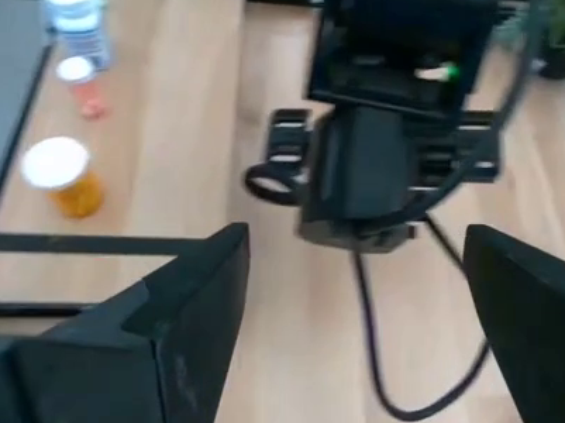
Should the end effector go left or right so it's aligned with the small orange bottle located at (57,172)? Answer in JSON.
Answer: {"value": "left"}
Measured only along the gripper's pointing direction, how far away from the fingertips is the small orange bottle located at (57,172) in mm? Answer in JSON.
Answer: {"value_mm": 221}
